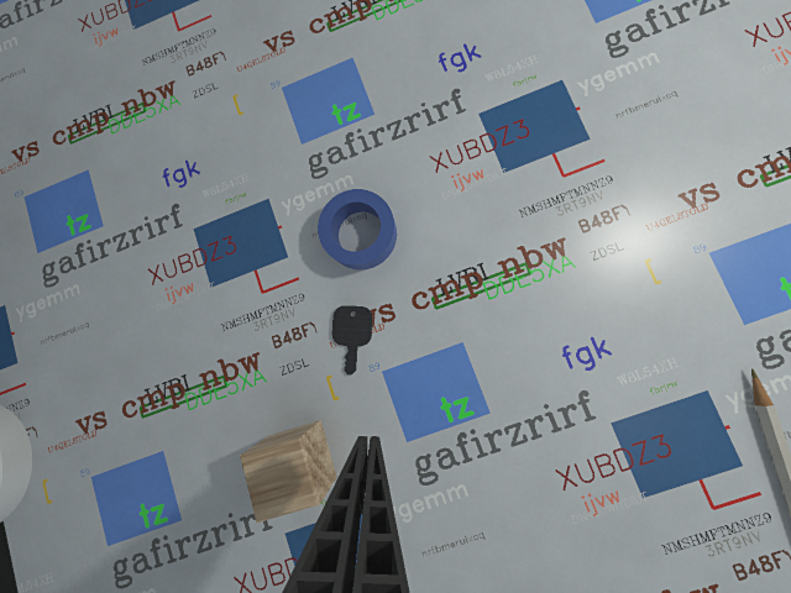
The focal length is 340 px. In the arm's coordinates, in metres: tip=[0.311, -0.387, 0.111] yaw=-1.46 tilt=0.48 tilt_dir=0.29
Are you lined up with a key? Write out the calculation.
Key: at (351, 332)
Where the gripper would land: (391, 404)
Offset right in the picture ≈ -0.028 m
Offset up in the picture ≈ 0.045 m
Picture right, in the arm's axes = (cos(yaw), sin(yaw)) = (cos(-1.46), sin(-1.46)) = (0.111, -0.994)
Picture up, in the arm's axes = (-sin(yaw), cos(yaw)) = (0.994, 0.111)
Move = offset right × picture right + offset up × picture up = -0.028 × (0.111, -0.994) + 0.045 × (0.994, 0.111) = (0.042, 0.033) m
Goal = tip + move = (0.311, -0.387) + (0.042, 0.033) = (0.353, -0.354) m
Distance to move = √(0.042² + 0.033²) = 0.053 m
Lined up (within 0.02 m)? 0.053 ≥ 0.02, so no
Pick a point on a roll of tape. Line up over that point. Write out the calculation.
Roll of tape: at (346, 209)
Where the gripper would land: (391, 404)
Offset right in the picture ≈ -0.033 m
Offset up in the picture ≈ 0.126 m
Picture right, in the arm's axes = (cos(yaw), sin(yaw)) = (cos(-1.46), sin(-1.46)) = (0.111, -0.994)
Picture up, in the arm's axes = (-sin(yaw), cos(yaw)) = (0.994, 0.111)
Move = offset right × picture right + offset up × picture up = -0.033 × (0.111, -0.994) + 0.126 × (0.994, 0.111) = (0.122, 0.047) m
Goal = tip + move = (0.311, -0.387) + (0.122, 0.047) = (0.433, -0.340) m
Distance to move = √(0.122² + 0.047²) = 0.131 m
Lined up to begin with (within 0.02 m)? 0.131 ≥ 0.02, so no
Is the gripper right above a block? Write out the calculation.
Block: at (288, 471)
Where the gripper would land: (391, 404)
Offset right in the picture ≈ -0.052 m
Offset up in the picture ≈ -0.030 m
Picture right, in the arm's axes = (cos(yaw), sin(yaw)) = (cos(-1.46), sin(-1.46)) = (0.111, -0.994)
Picture up, in the arm's axes = (-sin(yaw), cos(yaw)) = (0.994, 0.111)
Move = offset right × picture right + offset up × picture up = -0.052 × (0.111, -0.994) + (-0.030) × (0.994, 0.111) = (-0.036, 0.048) m
Goal = tip + move = (0.311, -0.387) + (-0.036, 0.048) = (0.275, -0.339) m
Distance to move = √((-0.036)² + 0.048²) = 0.060 m
Lined up (within 0.02 m)? 0.060 ≥ 0.02, so no
